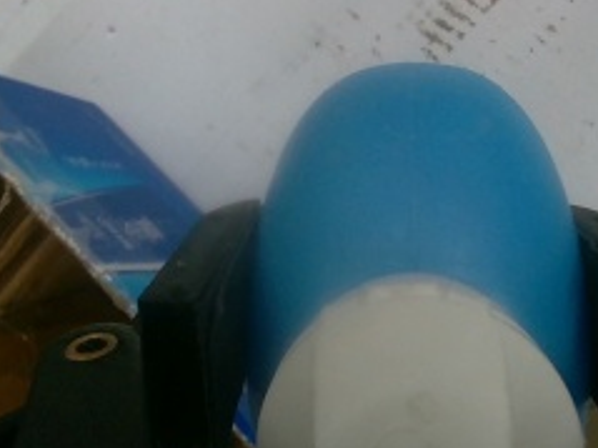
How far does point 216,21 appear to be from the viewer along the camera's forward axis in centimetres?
38.1

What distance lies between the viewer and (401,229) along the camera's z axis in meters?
0.07

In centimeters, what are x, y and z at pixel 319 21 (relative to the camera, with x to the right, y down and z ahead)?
(1.4, -14.0, 36.8)

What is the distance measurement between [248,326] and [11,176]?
183 millimetres

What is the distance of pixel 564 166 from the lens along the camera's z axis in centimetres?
34.6

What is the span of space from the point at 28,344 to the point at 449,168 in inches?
11.73

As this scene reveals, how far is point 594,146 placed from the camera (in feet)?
1.12

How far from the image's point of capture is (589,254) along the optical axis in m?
0.09

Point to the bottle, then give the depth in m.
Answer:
(416, 213), 0.076 m

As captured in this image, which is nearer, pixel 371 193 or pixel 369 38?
pixel 371 193

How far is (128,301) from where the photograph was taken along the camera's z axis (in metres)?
0.23

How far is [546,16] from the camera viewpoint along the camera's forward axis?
34.1 cm

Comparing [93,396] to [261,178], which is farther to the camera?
[261,178]

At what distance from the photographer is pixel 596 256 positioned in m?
0.08

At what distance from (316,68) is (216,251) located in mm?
306

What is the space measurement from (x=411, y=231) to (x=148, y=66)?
1.173 ft

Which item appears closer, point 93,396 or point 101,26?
point 93,396

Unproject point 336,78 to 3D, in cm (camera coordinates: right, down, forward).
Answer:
(2.6, -10.0, 36.8)
